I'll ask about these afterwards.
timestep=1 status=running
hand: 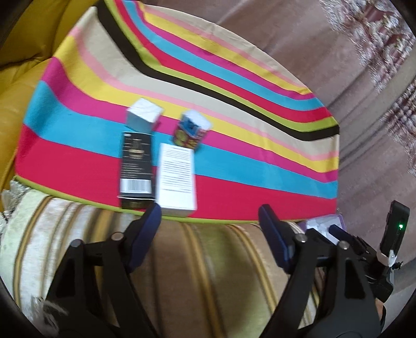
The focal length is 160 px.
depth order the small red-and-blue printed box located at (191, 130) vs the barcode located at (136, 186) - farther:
The small red-and-blue printed box
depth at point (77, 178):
5.7 inches
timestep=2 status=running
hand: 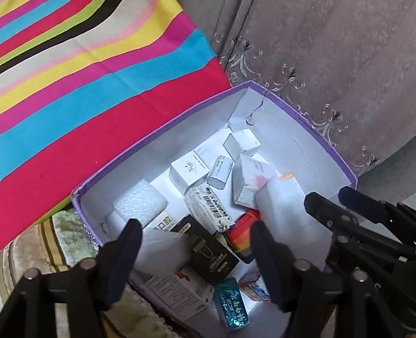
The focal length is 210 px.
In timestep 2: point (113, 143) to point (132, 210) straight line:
3.7 inches
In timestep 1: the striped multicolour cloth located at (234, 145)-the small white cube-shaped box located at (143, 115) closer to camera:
The small white cube-shaped box
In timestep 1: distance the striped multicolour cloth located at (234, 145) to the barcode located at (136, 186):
8.6 inches
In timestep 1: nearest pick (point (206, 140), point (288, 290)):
Point (288, 290)
